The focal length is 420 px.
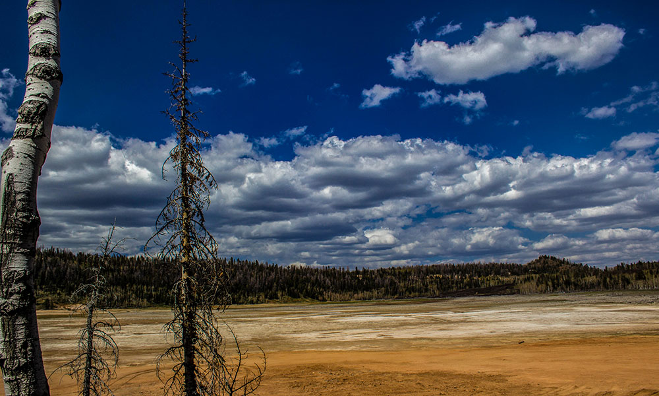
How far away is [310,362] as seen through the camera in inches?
862

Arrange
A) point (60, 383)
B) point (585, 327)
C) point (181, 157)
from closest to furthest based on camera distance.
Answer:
1. point (181, 157)
2. point (60, 383)
3. point (585, 327)

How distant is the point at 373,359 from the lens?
2245 centimetres

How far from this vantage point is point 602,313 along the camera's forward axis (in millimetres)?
48375

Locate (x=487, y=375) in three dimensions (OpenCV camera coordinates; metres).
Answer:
(6.56, 7.33, 17.33)

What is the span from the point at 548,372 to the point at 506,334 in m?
17.8

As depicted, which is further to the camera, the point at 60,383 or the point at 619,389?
the point at 60,383

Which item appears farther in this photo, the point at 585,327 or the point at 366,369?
the point at 585,327

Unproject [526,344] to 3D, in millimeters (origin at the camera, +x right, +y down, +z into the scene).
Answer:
(12893, 9535, 27328)

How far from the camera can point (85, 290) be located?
39.9 feet

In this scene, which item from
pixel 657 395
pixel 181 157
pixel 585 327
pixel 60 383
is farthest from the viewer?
pixel 585 327

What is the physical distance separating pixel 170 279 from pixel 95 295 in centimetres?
369

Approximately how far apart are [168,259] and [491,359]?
18116 millimetres

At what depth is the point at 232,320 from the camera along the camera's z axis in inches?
2373

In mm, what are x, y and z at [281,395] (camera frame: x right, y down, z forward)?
(-1819, 7490, 15930)

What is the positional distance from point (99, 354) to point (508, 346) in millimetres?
24249

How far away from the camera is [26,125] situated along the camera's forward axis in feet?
9.82

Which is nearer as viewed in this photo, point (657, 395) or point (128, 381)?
point (657, 395)

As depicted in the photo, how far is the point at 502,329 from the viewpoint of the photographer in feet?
123

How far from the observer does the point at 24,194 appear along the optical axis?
292 centimetres

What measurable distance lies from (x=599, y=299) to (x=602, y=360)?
68.3 m

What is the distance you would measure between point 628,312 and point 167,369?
49447mm

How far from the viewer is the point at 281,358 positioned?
950 inches
